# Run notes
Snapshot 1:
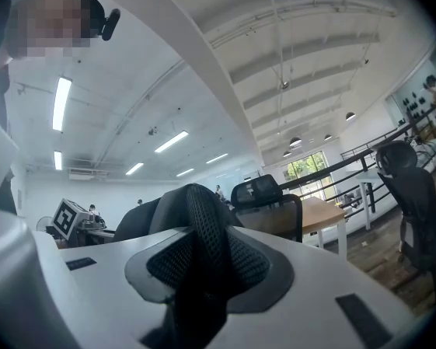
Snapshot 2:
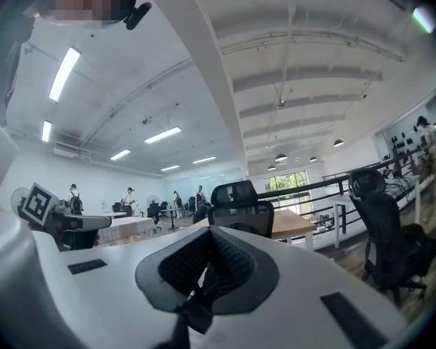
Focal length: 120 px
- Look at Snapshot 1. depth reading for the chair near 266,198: 0.75 meters
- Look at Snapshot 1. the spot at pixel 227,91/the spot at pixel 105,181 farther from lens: the spot at pixel 105,181
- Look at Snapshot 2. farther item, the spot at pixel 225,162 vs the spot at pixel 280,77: the spot at pixel 225,162
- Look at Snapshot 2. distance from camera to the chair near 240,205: 0.86 meters
